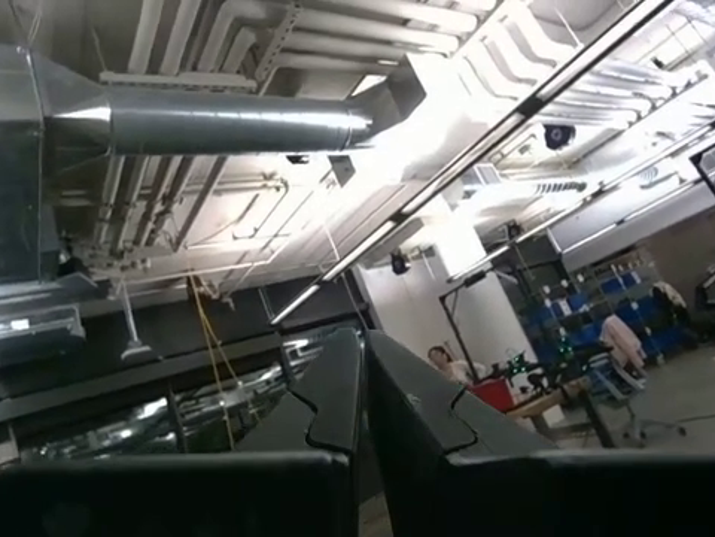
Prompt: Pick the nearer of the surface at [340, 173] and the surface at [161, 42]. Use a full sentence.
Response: Between the surface at [340, 173] and the surface at [161, 42], the one more in the foreground is the surface at [161, 42].

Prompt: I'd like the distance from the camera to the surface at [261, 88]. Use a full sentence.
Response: The surface at [261, 88] appears at a camera distance of 2.53 metres.

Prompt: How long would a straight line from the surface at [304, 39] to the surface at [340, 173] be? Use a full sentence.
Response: Taking depth into account, the surface at [304, 39] and the surface at [340, 173] are 1.14 metres apart.

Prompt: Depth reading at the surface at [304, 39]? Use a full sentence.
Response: The surface at [304, 39] appears at a camera distance of 2.40 metres.

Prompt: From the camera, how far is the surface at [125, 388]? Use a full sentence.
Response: The distance from the camera to the surface at [125, 388] is 4.50 metres.

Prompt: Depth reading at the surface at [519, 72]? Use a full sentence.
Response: In this image, the depth of the surface at [519, 72] is roughly 2.98 metres.

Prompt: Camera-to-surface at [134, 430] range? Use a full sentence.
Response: Along the camera's viewing axis, the surface at [134, 430] is 4.42 metres out.

